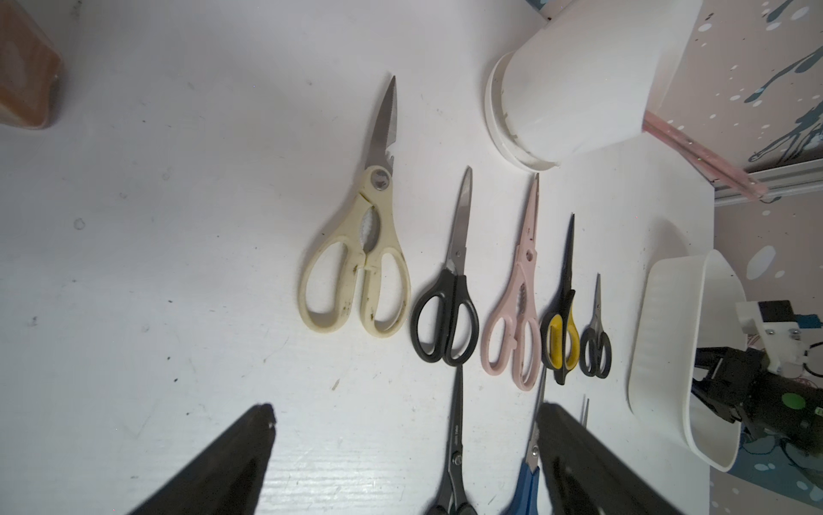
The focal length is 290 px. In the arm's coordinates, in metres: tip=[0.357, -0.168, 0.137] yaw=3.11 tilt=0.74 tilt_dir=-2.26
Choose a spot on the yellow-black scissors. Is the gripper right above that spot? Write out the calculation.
Yellow-black scissors: pixel (558, 320)
Going straight down, the gripper lands at: (320, 345)
Error right in the picture: about 0.248 m
Error up in the picture: about 0.001 m
Picture right, in the arm's axes = (cos(yaw), sin(yaw)) = (cos(3.11), sin(3.11)) = (-1.000, 0.032)
Picture up, in the arm's axes = (-sin(yaw), cos(yaw)) = (-0.032, -1.000)
Move = error right * picture right + error up * picture up = 0.248 * (-1.000, 0.032) + 0.001 * (-0.032, -1.000) = (-0.248, 0.007) m
New position = tip + move = (0.357, -0.168) + (-0.248, 0.007) = (0.109, -0.161) m
Distance to move = sqrt((-0.248)^2 + 0.007^2) = 0.248 m
Lined up (within 0.02 m)? 0.248 >= 0.02, so no
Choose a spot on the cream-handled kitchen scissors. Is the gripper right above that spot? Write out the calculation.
Cream-handled kitchen scissors: pixel (373, 195)
Going straight down, the gripper lands at: (320, 345)
Error right in the picture: about 0.034 m
Error up in the picture: about 0.102 m
Picture right, in the arm's axes = (cos(yaw), sin(yaw)) = (cos(3.11), sin(3.11)) = (-1.000, 0.032)
Picture up, in the arm's axes = (-sin(yaw), cos(yaw)) = (-0.032, -1.000)
Move = error right * picture right + error up * picture up = 0.034 * (-1.000, 0.032) + 0.102 * (-0.032, -1.000) = (-0.037, -0.101) m
New position = tip + move = (0.357, -0.168) + (-0.037, -0.101) = (0.320, -0.269) m
Distance to move = sqrt((-0.037)^2 + (-0.101)^2) = 0.108 m
Lined up (within 0.02 m)? 0.108 >= 0.02, so no
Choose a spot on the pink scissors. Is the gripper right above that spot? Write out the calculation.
Pink scissors: pixel (515, 308)
Going straight down, the gripper lands at: (320, 345)
Error right in the picture: about 0.187 m
Error up in the picture: about 0.016 m
Picture right, in the arm's axes = (cos(yaw), sin(yaw)) = (cos(3.11), sin(3.11)) = (-1.000, 0.032)
Picture up, in the arm's axes = (-sin(yaw), cos(yaw)) = (-0.032, -1.000)
Move = error right * picture right + error up * picture up = 0.187 * (-1.000, 0.032) + 0.016 * (-0.032, -1.000) = (-0.188, -0.010) m
New position = tip + move = (0.357, -0.168) + (-0.188, -0.010) = (0.169, -0.178) m
Distance to move = sqrt((-0.188)^2 + (-0.010)^2) = 0.188 m
Lined up (within 0.02 m)? 0.188 >= 0.02, so no
